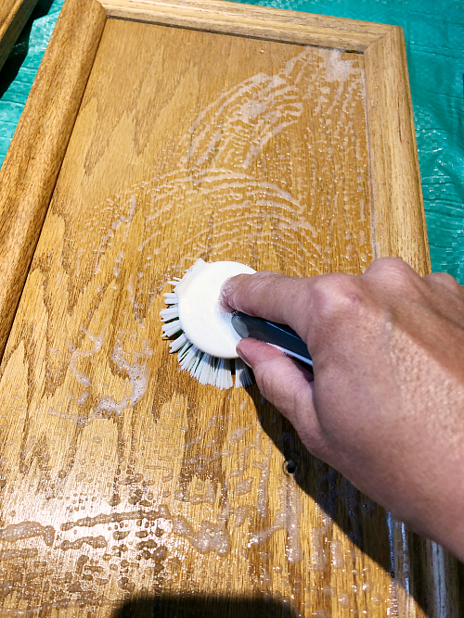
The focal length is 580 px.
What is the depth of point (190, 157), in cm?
39.1
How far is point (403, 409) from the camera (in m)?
0.223
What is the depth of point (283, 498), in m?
0.319
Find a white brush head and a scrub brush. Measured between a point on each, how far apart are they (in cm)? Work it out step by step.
White brush head: at (209, 308), depth ≈ 33.6 cm
Scrub brush: at (217, 326), depth ≈ 33.1 cm
Offset in the image plane ≈ 1.2 cm
Depth offset = 33.6 - 33.1 = 0.5 cm
Straight-line distance = √(offset in the image plane² + depth offset²) = √(1.2² + 0.5²) = 1.3 cm
